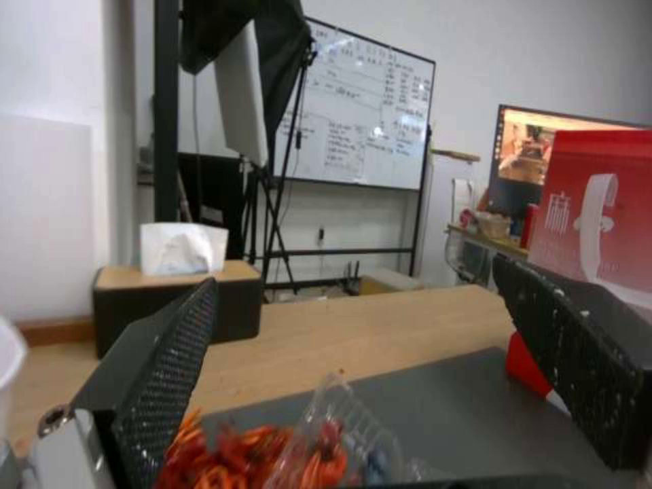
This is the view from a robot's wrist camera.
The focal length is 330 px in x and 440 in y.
Q1. What's the distance from my viewpoint to point column 382, row 439?
a: 730 mm b: 345 mm
A1. b

Q2. What's the distance from my viewpoint to point column 86, row 68?
a: 312 mm b: 440 mm c: 220 mm
A2. b

Q3. What's the distance from my viewpoint to point column 63, row 189?
a: 726 mm b: 282 mm c: 1164 mm d: 452 mm
A3. d

